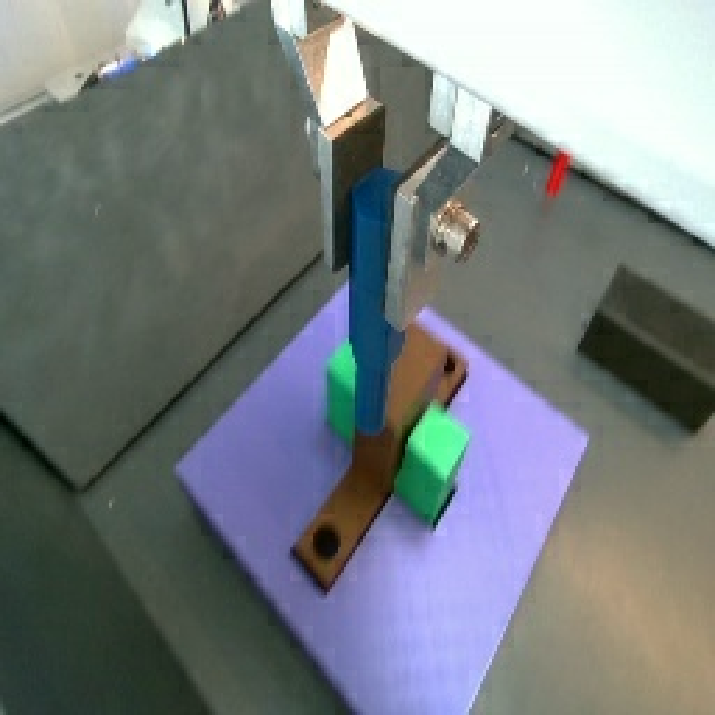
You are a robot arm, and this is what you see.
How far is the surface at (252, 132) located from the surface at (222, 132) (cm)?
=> 3.4 centimeters
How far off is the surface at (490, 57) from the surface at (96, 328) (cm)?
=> 38.5 centimeters
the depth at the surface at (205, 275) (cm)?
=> 42.8 centimeters
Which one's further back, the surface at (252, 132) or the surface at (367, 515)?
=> the surface at (252, 132)
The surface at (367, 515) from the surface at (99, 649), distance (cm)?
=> 17.0 centimeters
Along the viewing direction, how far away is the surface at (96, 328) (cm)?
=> 37.1 centimeters
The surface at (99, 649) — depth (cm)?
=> 24.6 centimeters
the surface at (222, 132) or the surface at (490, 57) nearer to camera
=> the surface at (490, 57)
